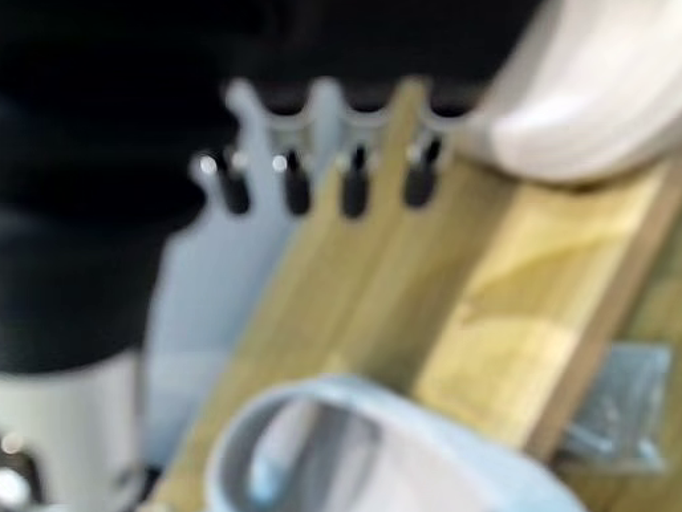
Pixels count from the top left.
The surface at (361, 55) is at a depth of 0.073 m.
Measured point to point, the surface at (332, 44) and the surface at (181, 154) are 0.030 m apart.
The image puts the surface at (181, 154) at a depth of 0.067 m.
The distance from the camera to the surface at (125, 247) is 0.080 m.
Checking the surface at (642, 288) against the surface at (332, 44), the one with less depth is the surface at (332, 44).
